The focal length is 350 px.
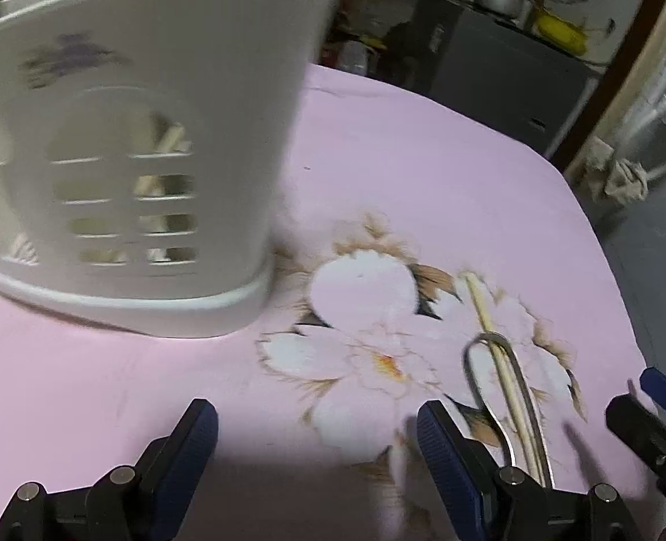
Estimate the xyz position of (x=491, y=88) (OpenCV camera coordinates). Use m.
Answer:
(0.478, -0.563, 0.887)

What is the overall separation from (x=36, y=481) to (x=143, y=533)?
0.266ft

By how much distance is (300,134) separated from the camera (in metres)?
0.23

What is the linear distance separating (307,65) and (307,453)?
121 mm

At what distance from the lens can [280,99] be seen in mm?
76

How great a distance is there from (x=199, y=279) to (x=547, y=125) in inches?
48.97

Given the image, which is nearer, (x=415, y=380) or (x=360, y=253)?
(x=415, y=380)

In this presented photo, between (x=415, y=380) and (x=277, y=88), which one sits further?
(x=415, y=380)

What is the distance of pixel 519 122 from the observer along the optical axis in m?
0.96

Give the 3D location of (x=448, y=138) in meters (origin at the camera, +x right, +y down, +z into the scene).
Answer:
(0.107, -0.126, 0.302)

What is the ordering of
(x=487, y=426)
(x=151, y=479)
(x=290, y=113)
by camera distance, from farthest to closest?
1. (x=487, y=426)
2. (x=290, y=113)
3. (x=151, y=479)

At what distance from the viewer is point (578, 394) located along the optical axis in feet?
0.54

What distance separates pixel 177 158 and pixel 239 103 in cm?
1.9

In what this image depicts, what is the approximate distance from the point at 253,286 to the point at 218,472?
7.1 cm

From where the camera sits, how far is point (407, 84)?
3.702 feet

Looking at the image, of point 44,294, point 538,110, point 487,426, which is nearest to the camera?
point 44,294

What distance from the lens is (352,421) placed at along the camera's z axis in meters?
0.12

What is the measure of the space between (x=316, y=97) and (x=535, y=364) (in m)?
0.25

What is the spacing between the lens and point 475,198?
249 millimetres

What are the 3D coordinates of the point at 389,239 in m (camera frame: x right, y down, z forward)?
(0.031, -0.017, 0.190)

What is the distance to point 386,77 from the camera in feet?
4.63

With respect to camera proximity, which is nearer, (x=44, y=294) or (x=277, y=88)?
(x=277, y=88)

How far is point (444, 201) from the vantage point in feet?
0.76
